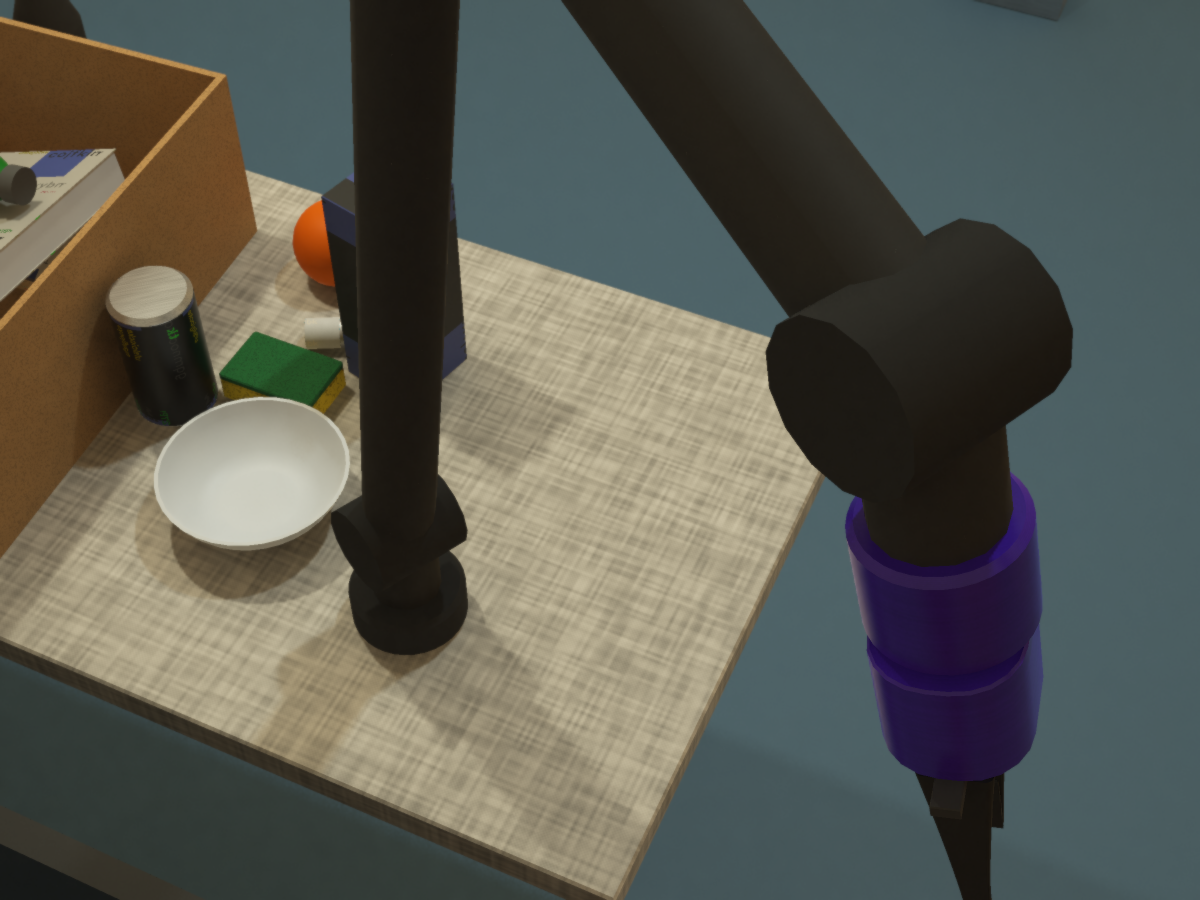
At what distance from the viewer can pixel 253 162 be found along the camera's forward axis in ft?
8.77

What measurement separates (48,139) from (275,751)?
2.174 feet

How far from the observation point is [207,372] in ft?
4.31

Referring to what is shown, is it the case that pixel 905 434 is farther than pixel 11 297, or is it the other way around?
pixel 11 297

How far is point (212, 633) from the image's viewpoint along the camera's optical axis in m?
1.20

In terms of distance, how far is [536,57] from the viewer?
286.2 centimetres

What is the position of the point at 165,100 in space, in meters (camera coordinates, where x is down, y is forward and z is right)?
(-0.296, 1.396, -0.367)

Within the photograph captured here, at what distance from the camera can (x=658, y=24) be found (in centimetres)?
53.8

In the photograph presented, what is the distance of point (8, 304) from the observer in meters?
1.42

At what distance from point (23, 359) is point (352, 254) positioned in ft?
0.82

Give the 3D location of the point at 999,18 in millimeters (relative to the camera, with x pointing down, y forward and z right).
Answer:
(-770, 2946, 713)

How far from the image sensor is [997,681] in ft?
1.87

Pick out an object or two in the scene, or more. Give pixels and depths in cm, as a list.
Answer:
- can (162, 344): 125.7 cm
- bowl (252, 473): 129.5 cm

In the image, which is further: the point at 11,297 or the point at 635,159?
the point at 635,159

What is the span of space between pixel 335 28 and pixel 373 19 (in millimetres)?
2279

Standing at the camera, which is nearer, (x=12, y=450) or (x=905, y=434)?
(x=905, y=434)

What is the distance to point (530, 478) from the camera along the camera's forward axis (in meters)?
1.30

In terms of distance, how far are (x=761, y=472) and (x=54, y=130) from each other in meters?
0.71
